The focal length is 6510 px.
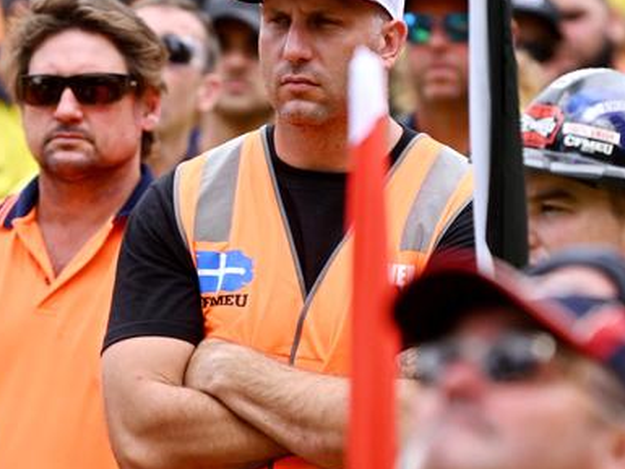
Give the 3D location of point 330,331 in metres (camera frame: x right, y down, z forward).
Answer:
(0.04, 0.21, 14.26)

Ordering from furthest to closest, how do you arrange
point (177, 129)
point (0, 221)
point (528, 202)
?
point (177, 129)
point (0, 221)
point (528, 202)

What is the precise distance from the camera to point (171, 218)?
1467cm

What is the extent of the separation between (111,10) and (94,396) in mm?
1212

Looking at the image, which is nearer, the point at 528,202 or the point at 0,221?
the point at 528,202

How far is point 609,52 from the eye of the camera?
2298cm

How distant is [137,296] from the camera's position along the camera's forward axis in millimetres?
14565

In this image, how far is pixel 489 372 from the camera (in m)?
9.16

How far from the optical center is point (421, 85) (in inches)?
747

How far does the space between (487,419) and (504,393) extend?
0.05 m

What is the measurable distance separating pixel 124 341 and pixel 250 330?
0.95ft

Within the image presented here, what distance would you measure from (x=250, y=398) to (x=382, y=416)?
365cm

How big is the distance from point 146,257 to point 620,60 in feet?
30.5

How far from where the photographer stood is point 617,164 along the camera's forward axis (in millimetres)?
14043

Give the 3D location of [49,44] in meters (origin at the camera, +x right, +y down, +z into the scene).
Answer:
(-0.66, -0.48, 16.39)

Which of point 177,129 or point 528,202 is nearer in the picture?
point 528,202

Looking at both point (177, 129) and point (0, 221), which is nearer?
point (0, 221)

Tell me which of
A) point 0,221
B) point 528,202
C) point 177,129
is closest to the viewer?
point 528,202

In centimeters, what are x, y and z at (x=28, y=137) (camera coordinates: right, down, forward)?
(-72, -25, 1642)

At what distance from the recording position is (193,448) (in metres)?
14.1

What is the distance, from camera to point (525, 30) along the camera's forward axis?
2129 cm

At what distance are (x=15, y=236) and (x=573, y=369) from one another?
23.8 feet

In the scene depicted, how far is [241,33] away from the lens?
70.7ft
